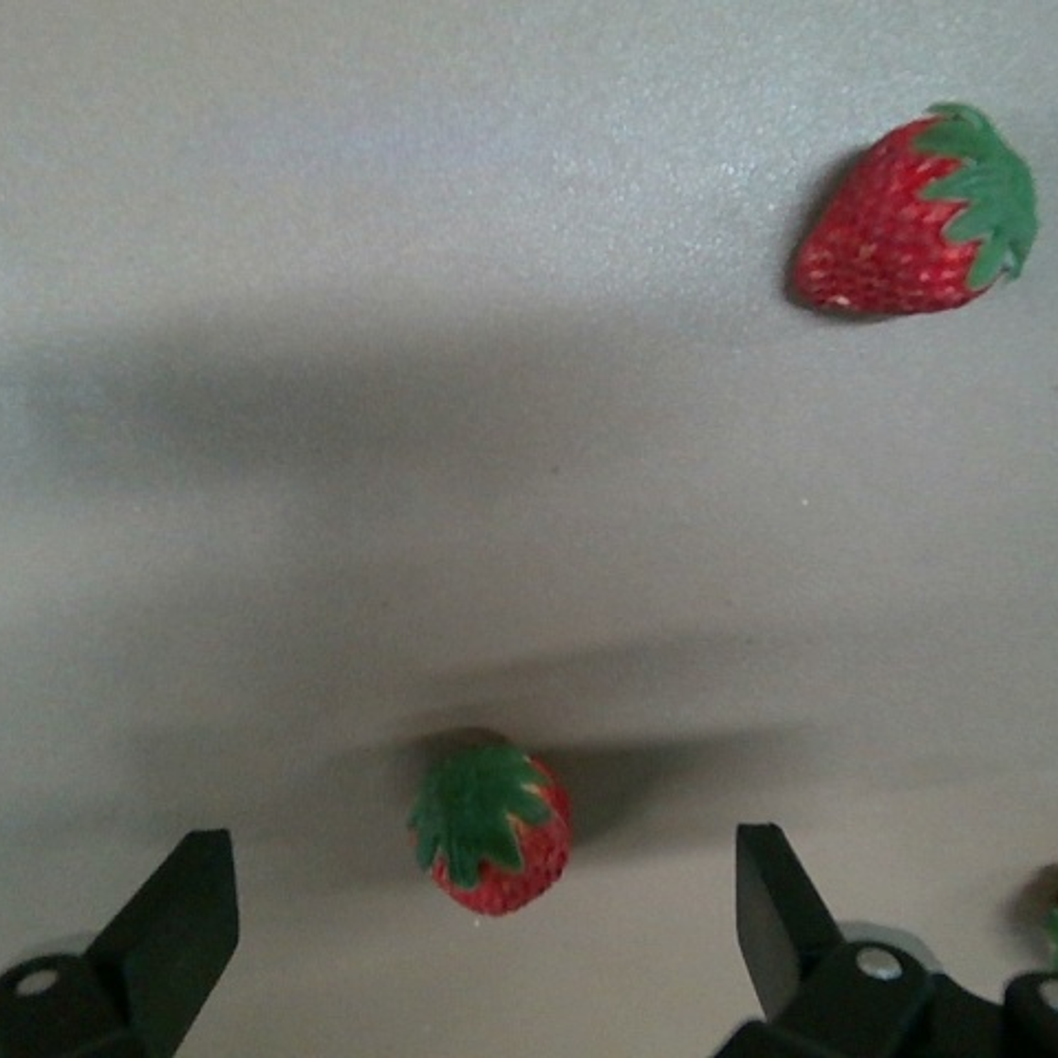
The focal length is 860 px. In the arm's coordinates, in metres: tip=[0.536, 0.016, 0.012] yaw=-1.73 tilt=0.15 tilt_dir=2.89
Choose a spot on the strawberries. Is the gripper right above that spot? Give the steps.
Strawberries: pixel (492, 825)
Spot straight below the gripper: (487, 842)
Offset right in the image ≈ 0.002 m
Offset up in the image ≈ 0.006 m
Image right, in the arm's axes = (cos(yaw), sin(yaw)) = (cos(-1.73), sin(-1.73)) = (-0.159, -0.987)
Image up, in the arm's axes = (-sin(yaw), cos(yaw)) = (0.987, -0.159)
Move = offset right · image right + offset up · image up = 0.002 · (-0.159, -0.987) + 0.006 · (0.987, -0.159) = (0.006, -0.003) m
Goal = tip + move = (0.536, 0.016) + (0.006, -0.003) = (0.542, 0.013) m
Distance to move = √(0.006² + (-0.003)²) = 0.007 m
Lined up (within 0.02 m)? 0.007 < 0.02, so yes
